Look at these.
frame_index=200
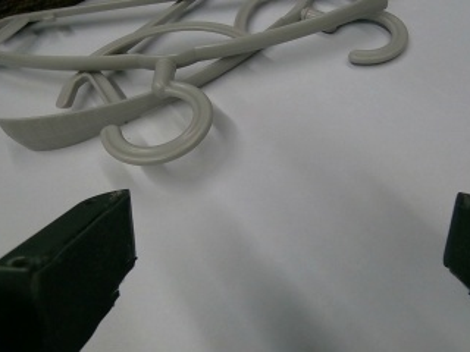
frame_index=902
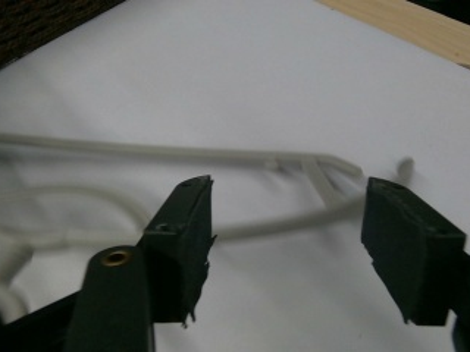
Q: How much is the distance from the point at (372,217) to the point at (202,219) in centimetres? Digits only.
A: 5.0
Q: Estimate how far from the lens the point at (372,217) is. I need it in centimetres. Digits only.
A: 9.3
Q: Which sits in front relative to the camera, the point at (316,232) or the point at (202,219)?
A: point at (202,219)
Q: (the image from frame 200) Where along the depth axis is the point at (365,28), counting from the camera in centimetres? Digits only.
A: 24.4
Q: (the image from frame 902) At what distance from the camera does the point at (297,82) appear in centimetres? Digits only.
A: 28.5
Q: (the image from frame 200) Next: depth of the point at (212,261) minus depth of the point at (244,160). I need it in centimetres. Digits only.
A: -3.1
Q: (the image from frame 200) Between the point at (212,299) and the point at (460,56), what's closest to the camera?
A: point at (212,299)
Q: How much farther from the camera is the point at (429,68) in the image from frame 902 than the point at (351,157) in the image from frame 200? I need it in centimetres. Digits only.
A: 9.6
